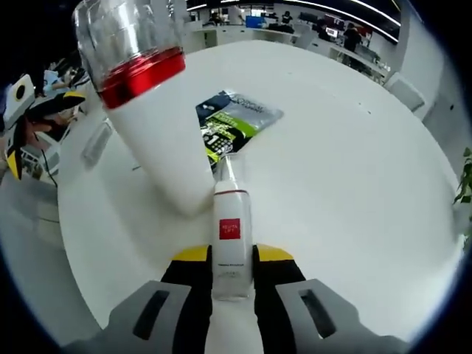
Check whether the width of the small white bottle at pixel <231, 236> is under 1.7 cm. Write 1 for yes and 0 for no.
0
